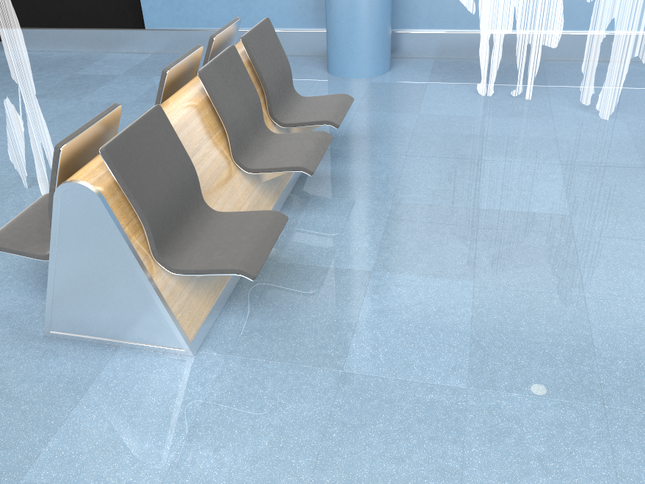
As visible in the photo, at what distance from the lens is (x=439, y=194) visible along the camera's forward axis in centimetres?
391

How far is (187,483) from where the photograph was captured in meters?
2.18

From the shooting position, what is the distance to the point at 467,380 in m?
2.56

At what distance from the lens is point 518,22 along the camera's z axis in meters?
4.99

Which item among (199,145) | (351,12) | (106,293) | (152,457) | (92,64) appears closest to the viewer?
(152,457)

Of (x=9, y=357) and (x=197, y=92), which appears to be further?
(x=197, y=92)

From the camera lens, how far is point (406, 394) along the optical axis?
2.50 m

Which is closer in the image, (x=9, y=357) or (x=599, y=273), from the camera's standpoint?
(x=9, y=357)

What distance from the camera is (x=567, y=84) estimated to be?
552 cm

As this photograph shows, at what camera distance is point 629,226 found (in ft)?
11.5

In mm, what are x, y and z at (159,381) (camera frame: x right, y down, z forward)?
(-660, 565, 2609)

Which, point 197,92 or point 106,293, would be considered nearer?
point 106,293

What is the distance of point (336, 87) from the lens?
225 inches

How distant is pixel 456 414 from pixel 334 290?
3.02ft

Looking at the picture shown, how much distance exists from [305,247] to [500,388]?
133 centimetres

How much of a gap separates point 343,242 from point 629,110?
2.80 metres

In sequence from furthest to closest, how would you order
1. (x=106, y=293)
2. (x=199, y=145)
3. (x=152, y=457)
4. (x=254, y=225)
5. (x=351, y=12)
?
1. (x=351, y=12)
2. (x=199, y=145)
3. (x=254, y=225)
4. (x=106, y=293)
5. (x=152, y=457)

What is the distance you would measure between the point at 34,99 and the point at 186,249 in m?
1.55

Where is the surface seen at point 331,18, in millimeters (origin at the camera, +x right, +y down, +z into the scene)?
(76, -1953, 5751)

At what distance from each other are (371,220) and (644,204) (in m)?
1.53

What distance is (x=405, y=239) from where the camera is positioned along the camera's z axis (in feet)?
11.4

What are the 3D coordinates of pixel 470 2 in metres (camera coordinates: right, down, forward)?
(1.13, -1.83, 5.05)

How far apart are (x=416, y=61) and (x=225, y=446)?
4.82 meters
